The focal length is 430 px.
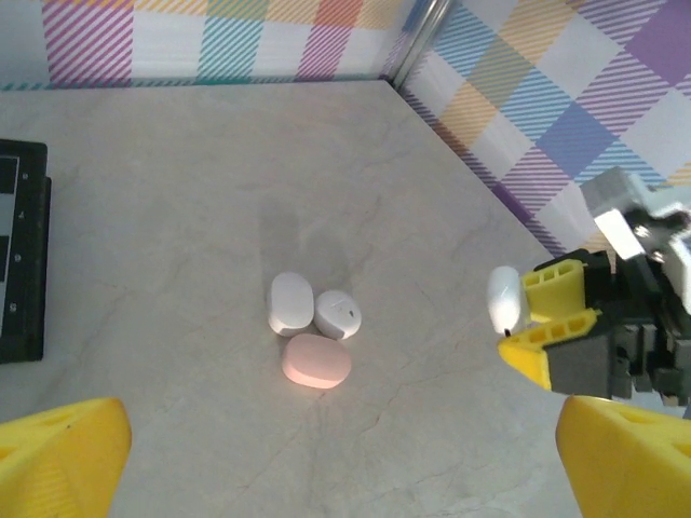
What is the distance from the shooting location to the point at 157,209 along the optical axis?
0.413m

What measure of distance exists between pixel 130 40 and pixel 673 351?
1.906ft

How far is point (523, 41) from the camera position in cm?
68.4

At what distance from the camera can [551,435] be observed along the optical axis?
44.5 cm

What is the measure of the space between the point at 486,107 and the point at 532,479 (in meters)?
0.608

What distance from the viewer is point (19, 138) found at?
1.310 feet

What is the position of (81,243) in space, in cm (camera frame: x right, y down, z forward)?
(-22.1, -1.5, 36.1)

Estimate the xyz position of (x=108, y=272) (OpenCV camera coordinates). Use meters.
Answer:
(-0.195, 0.010, 0.355)

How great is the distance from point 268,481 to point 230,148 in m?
0.369

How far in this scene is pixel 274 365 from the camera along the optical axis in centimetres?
36.7

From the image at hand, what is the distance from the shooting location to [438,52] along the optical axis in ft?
2.600

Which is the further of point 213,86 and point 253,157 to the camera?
point 213,86

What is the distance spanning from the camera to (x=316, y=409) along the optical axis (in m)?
0.358

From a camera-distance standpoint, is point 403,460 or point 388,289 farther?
point 388,289

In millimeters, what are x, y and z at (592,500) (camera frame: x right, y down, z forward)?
(49, 46, 81)

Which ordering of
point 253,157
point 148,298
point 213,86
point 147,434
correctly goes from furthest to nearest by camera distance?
1. point 213,86
2. point 253,157
3. point 148,298
4. point 147,434

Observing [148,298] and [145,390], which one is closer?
[145,390]

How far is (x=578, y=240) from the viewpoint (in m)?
0.710

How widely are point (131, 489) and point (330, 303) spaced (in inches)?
8.36

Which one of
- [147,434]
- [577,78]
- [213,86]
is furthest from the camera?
[577,78]

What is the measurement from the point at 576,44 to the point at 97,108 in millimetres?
667

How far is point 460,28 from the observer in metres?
0.750

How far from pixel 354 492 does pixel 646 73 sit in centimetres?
65.9
